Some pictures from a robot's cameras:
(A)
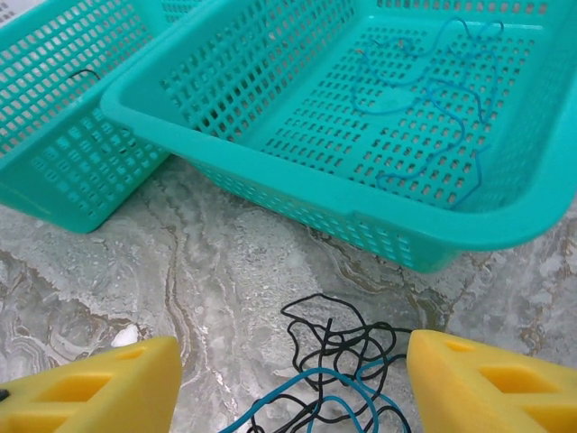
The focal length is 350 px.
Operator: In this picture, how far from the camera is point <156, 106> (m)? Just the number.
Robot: 0.250
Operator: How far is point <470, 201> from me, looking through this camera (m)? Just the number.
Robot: 0.233
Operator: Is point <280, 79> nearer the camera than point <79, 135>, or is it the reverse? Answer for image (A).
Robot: point <79, 135>
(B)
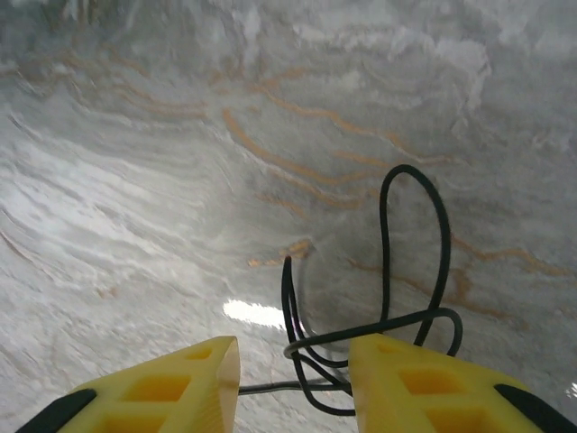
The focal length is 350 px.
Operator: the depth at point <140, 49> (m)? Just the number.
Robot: 0.122
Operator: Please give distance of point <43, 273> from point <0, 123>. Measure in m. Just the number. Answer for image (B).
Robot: 0.069
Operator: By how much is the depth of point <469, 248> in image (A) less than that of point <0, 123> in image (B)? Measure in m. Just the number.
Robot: 0.042
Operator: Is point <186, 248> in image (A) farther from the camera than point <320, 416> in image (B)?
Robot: Yes
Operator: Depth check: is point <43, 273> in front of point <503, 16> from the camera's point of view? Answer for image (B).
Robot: No
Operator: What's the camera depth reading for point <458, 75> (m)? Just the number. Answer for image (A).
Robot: 0.316
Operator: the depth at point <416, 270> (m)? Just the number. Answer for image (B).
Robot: 0.097
